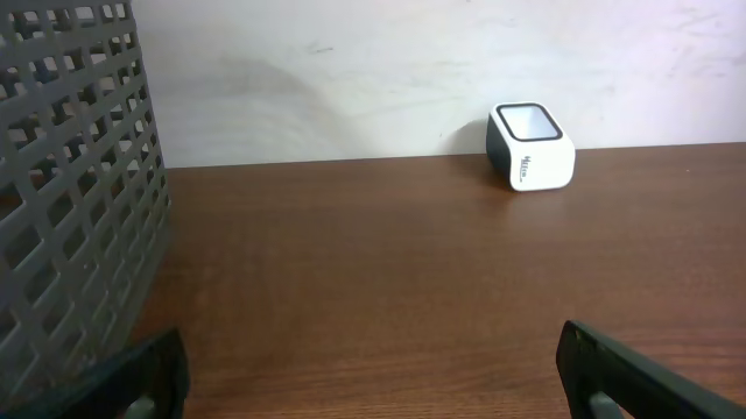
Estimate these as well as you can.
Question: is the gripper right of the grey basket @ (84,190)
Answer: yes

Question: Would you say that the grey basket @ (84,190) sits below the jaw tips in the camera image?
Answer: no

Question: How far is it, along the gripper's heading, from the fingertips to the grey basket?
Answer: 14.9cm

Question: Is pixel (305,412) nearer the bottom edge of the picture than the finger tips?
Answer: yes

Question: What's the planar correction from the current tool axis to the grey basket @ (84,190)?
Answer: 18.5cm to the left and 2.2cm down

